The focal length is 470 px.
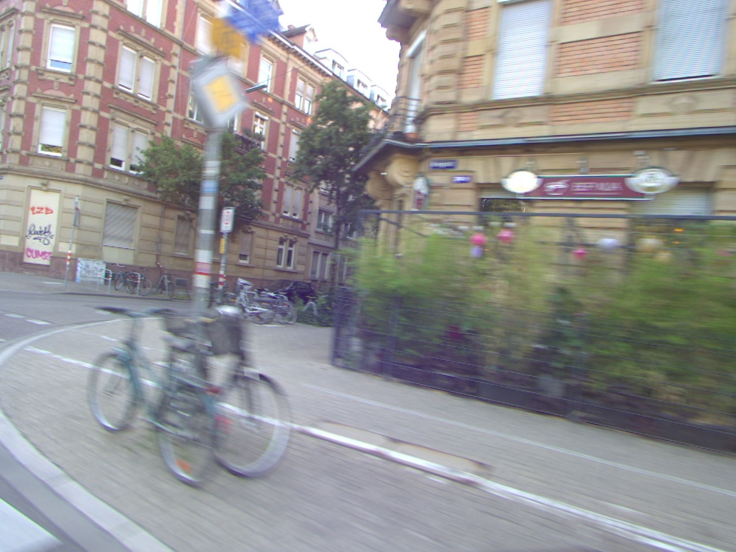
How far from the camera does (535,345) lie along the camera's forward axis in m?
6.35

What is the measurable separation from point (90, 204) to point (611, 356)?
857 inches

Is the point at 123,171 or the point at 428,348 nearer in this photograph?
the point at 428,348

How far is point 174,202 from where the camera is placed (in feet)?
70.1

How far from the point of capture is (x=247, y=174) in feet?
68.7

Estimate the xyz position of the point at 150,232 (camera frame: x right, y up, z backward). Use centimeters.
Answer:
(-1105, 215, -2330)

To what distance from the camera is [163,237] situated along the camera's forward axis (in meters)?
24.1

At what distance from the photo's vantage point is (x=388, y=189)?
502 inches

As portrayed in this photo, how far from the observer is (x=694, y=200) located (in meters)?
8.59

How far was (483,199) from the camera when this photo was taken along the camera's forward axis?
10765 mm

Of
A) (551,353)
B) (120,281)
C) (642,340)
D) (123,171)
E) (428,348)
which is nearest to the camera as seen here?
(642,340)

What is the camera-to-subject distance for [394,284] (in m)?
7.02

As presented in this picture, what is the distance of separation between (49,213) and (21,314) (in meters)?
12.7

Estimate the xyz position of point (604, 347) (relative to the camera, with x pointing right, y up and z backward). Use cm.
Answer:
(287, -85, -593)

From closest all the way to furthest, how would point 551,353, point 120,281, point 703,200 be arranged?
point 551,353 < point 703,200 < point 120,281

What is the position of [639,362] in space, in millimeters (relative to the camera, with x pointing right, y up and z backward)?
(3201, -996, -5791)

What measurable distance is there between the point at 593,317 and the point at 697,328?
102 centimetres

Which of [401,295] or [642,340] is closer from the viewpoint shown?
[642,340]

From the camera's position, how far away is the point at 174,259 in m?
24.8

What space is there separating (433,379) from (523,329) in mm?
1419

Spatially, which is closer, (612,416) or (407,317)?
(612,416)

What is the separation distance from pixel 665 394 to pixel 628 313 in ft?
3.17

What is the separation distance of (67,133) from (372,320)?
772 inches
